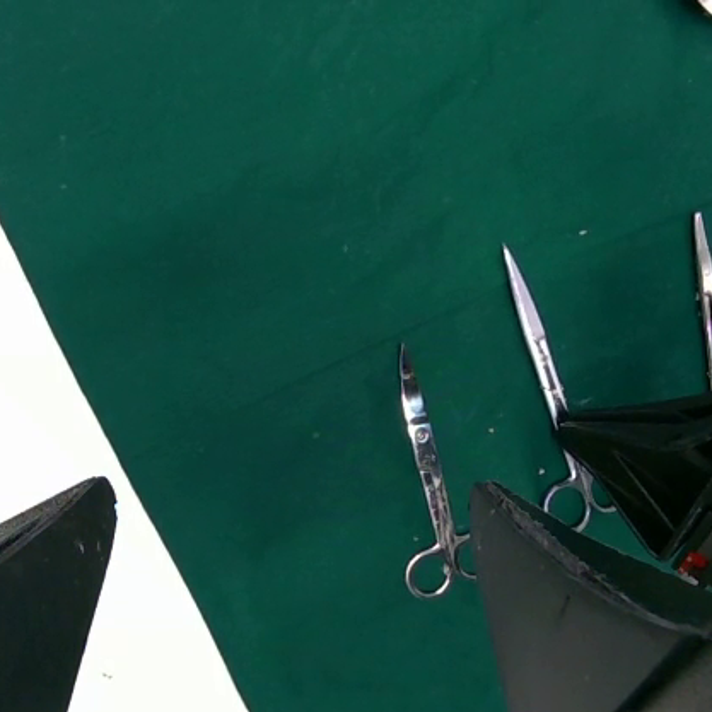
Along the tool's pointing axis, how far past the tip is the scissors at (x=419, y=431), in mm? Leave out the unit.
120
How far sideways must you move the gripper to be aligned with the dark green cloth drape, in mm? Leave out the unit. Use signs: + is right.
-26
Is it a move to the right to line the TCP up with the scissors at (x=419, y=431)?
Yes
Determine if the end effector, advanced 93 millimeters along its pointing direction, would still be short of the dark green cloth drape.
Yes
